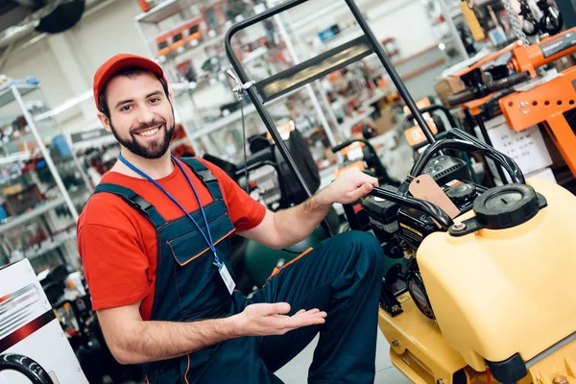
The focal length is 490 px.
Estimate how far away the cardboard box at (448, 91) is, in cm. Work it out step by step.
Edge pixels: (460, 77), (439, 98)
Real size ≈ 26.1 cm
Size in pixels = √((460 − 439)² + (98 − 77)²) = 30 px
Distance = focal length × real size ÷ size in pixels = 490 × 26.1 ÷ 30 = 426.3 cm
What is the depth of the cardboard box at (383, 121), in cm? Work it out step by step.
Edge pixels: (392, 109), (377, 133)
Real size ≈ 37.3 cm
Size in pixels = √((392 − 377)² + (133 − 109)²) = 28 px
Distance = focal length × real size ÷ size in pixels = 490 × 37.3 ÷ 28 = 652.8 cm
